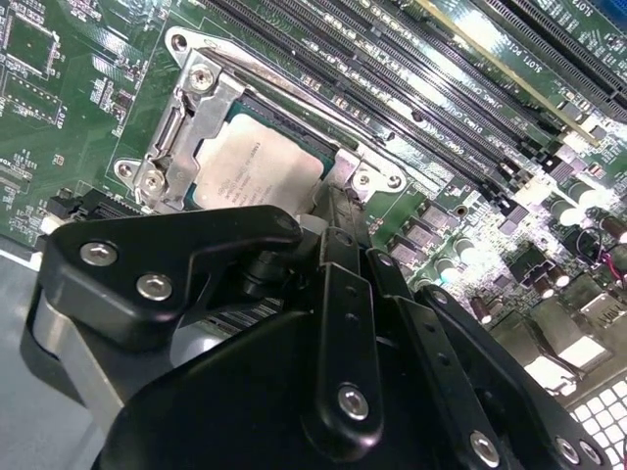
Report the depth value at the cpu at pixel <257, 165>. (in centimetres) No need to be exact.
15 centimetres
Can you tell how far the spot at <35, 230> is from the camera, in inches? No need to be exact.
7 inches
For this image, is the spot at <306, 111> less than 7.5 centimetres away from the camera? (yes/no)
no
